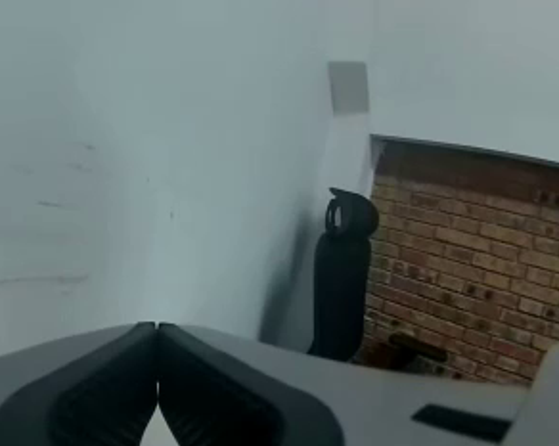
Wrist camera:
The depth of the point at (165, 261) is 20.5 in.
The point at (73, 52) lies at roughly 10.3 in from the camera.
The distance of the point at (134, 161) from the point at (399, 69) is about 43.4 in.
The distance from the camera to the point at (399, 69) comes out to 43.1 in.
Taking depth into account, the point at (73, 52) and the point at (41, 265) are 11.8 in apart.
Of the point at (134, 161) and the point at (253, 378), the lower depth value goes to the point at (253, 378).
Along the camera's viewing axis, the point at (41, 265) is 11.7 in out.
